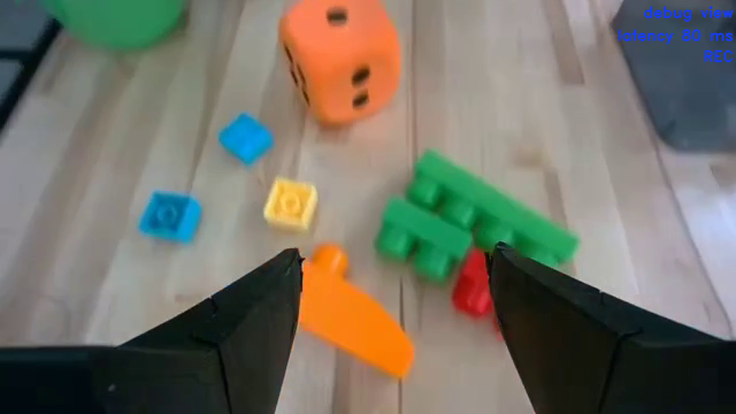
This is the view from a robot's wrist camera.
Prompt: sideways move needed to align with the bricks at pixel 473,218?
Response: I need to move sideways to line up with the bricks at pixel 473,218, and the move is 2.6 inches to the right.

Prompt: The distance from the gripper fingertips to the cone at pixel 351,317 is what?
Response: The gap between the jaw tips and the cone at pixel 351,317 is about 5.5 inches.

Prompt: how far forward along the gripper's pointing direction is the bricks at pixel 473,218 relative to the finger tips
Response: Along the tool axis, the bricks at pixel 473,218 sit beyond the tool tip by 6.1 inches.

